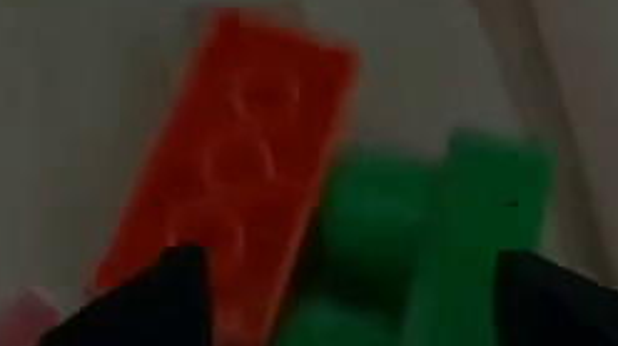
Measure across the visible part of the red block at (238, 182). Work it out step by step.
Actual span ≈ 3.2 cm
Edge pixels: (152, 150), (310, 210)
Span in the image = sqrt((310 - 152)^2 + (210 - 150)^2) = 169 px
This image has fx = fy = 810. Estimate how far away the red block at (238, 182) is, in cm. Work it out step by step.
Distance = focal length * actual span / span in the image = 810 * 3.2 / 169 = 15.3 cm
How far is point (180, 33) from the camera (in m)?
0.19
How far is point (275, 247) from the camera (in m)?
0.14
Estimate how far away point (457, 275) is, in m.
0.13
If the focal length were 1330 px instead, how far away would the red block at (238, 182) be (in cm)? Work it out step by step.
Distance = focal length * actual span / span in the image = 1330 * 3.2 / 169 = 25.2 cm
